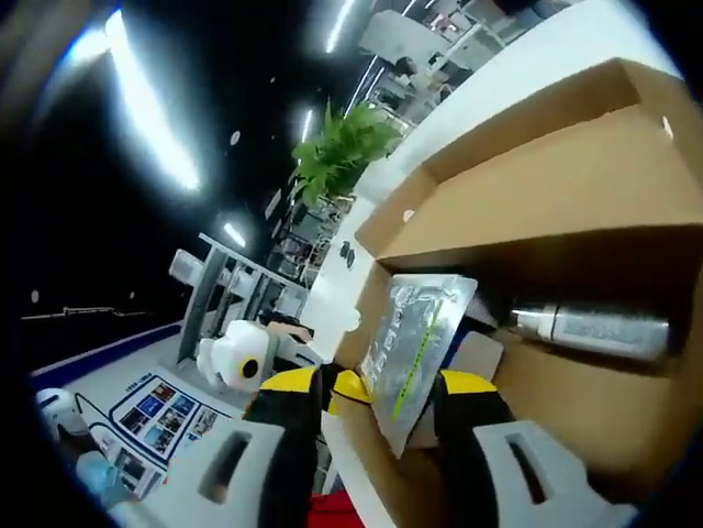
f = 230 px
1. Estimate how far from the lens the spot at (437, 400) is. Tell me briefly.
Maybe 8.7 cm.
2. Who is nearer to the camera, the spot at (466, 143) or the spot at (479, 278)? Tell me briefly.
The spot at (479, 278) is in front.
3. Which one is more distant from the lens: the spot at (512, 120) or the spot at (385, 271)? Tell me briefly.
That would be the spot at (385, 271).
